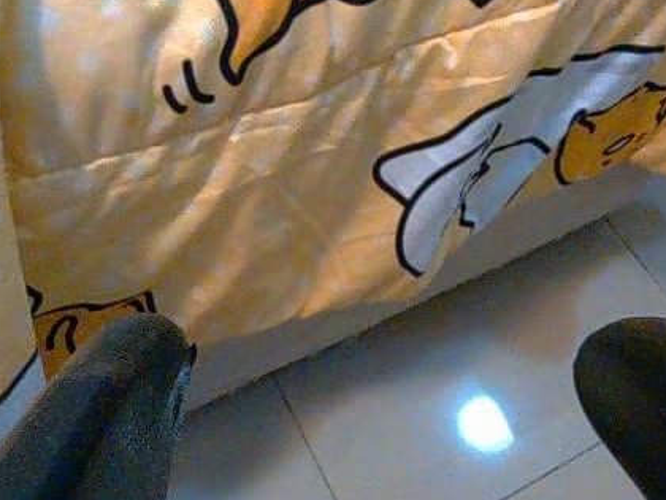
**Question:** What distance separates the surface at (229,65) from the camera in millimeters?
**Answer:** 337 mm

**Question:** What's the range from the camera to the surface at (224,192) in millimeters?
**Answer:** 384 mm

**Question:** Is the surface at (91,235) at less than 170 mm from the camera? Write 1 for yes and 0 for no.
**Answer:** 0

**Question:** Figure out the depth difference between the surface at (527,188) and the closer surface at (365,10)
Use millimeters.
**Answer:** 232 mm

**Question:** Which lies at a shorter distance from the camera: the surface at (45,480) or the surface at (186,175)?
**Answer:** the surface at (45,480)

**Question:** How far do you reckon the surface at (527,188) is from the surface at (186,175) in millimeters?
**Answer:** 337 mm

